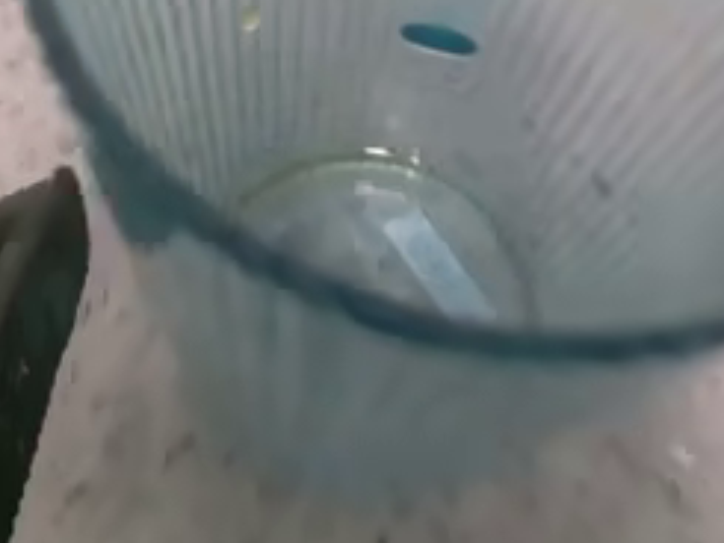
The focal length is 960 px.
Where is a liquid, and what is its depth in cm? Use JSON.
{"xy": [359, 213], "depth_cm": 18.2}
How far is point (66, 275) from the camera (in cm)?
11.7
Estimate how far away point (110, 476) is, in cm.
16.2
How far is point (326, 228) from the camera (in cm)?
18.1
